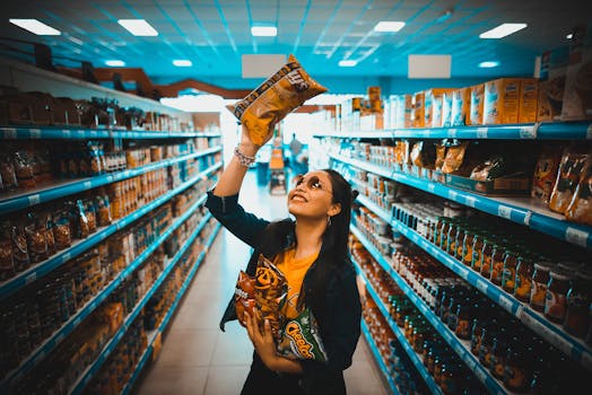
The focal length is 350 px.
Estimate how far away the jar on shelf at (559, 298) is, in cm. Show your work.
Opposite edges: (562, 267), (553, 321)
Real span ≈ 18.1 cm
Span in pixels = √((562 − 553)² + (321 − 267)²) = 55 px
Distance from the camera = focal length × real span / span in pixels = 350 × 18.1 / 55 = 115.2 cm
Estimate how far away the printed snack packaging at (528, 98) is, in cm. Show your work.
Opposite edges: (529, 78), (527, 123)
Real span ≈ 18.6 cm
Span in pixels = √((529 − 527)² + (123 − 78)²) = 45 px
Distance from the camera = focal length × real span / span in pixels = 350 × 18.6 / 45 = 144.7 cm
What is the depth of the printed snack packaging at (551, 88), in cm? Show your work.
Opposite edges: (555, 48), (547, 120)
Real span ≈ 26.6 cm
Span in pixels = √((555 − 547)² + (120 − 48)²) = 72 px
Distance from the camera = focal length × real span / span in pixels = 350 × 26.6 / 72 = 129.3 cm
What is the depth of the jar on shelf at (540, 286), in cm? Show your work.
Opposite edges: (543, 261), (534, 309)
Real span ≈ 17.3 cm
Span in pixels = √((543 − 534)² + (309 − 261)²) = 49 px
Distance from the camera = focal length × real span / span in pixels = 350 × 17.3 / 49 = 123.6 cm
